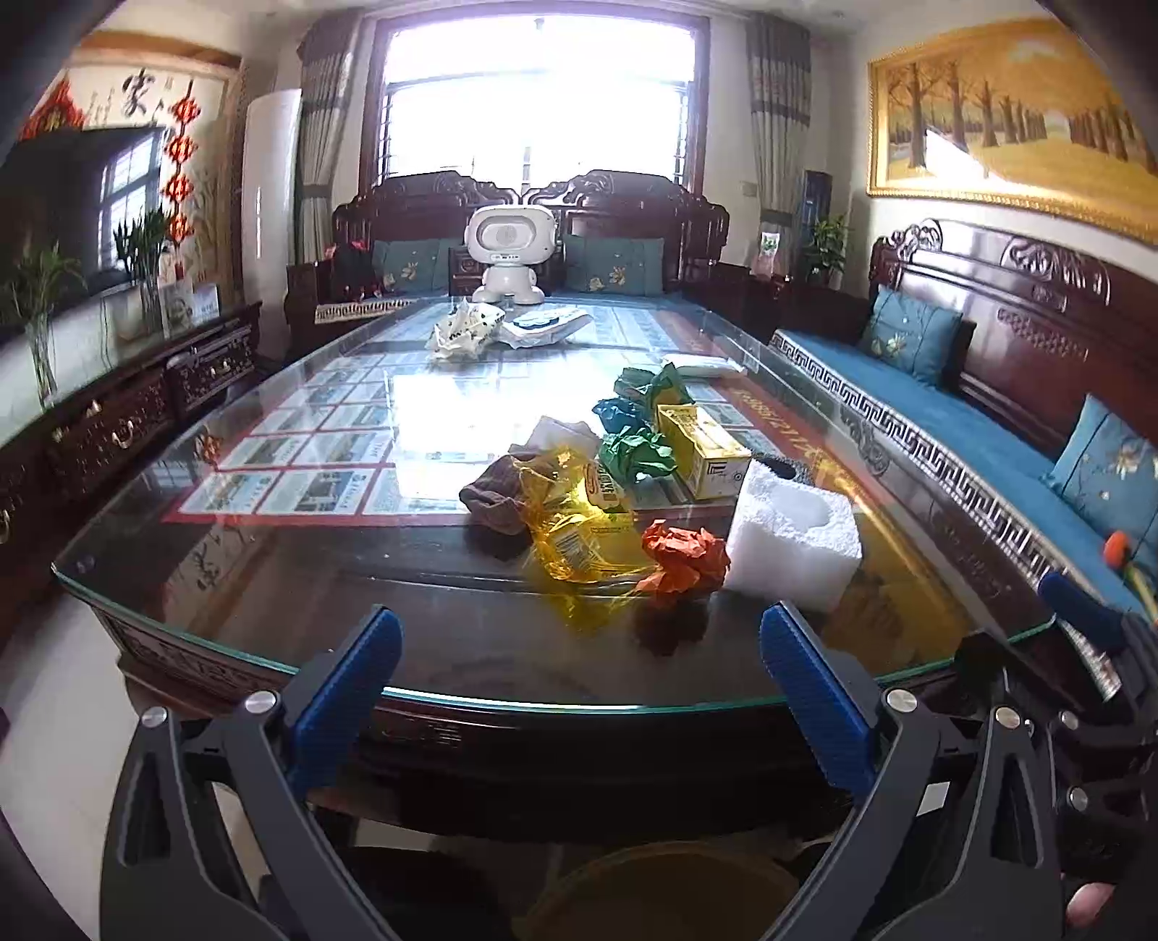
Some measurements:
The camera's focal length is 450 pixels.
> Which would a vertical shutter slit moving right-to-left across the frame expose last, the yellow plastic wrapper or the white foam block at (794, 541)?
the yellow plastic wrapper
> Hauling the yellow plastic wrapper over to the white foam block at (794, 541), which side of the yellow plastic wrapper is the leading side, right or left?
right
